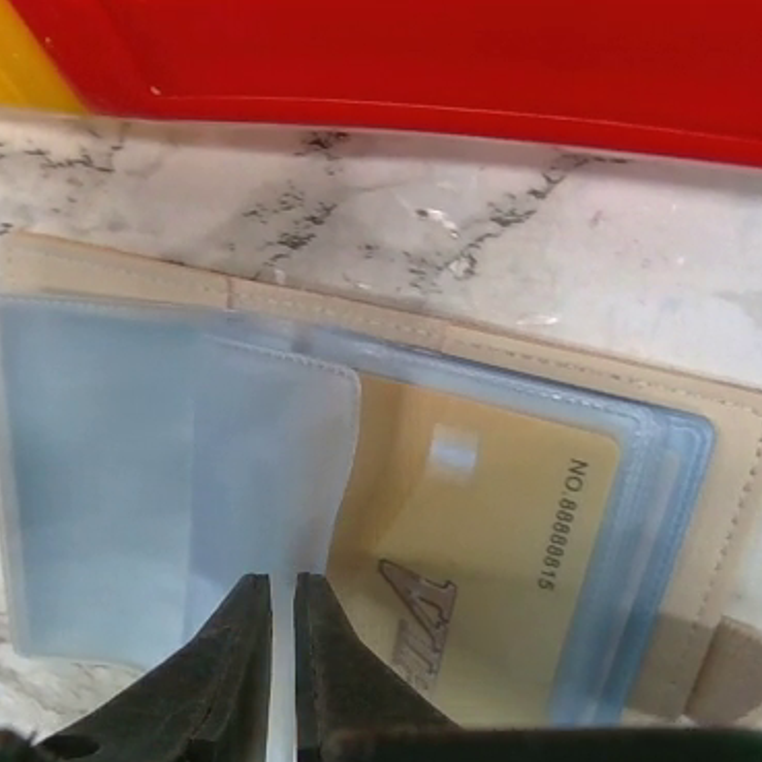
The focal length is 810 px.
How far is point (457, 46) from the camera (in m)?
0.10
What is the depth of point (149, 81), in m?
0.12
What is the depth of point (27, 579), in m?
0.19
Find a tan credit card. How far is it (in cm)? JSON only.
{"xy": [471, 509], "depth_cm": 14.8}
